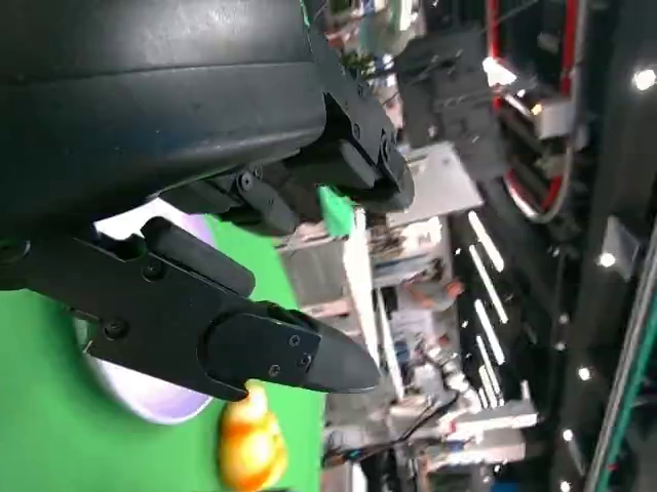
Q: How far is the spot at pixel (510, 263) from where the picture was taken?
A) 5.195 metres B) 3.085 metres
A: A)
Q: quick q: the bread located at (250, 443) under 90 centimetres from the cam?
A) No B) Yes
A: B)
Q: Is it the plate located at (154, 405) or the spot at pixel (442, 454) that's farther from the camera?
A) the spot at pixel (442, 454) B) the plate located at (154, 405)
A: A)
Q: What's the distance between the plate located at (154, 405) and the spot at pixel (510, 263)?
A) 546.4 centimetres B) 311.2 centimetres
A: A)
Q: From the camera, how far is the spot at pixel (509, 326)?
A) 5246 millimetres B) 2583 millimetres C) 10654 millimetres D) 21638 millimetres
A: A)
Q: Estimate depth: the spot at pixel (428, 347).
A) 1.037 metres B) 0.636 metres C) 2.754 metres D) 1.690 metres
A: C)
